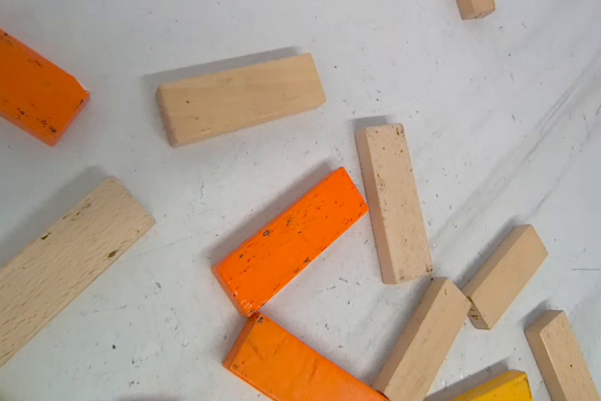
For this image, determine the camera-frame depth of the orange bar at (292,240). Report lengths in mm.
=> 272
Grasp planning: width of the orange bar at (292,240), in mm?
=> 29
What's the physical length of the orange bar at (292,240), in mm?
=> 89
